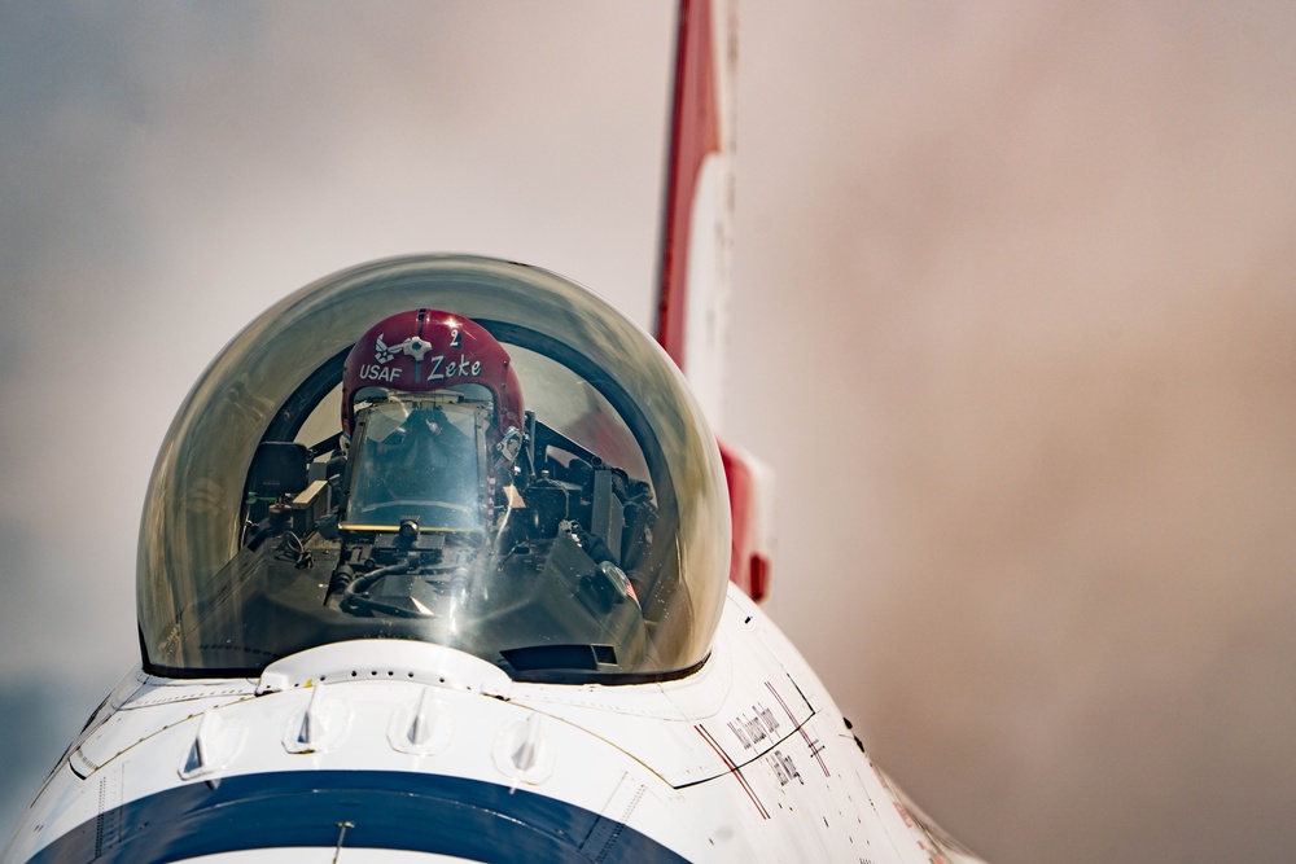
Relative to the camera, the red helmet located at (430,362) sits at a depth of 2.0 meters.
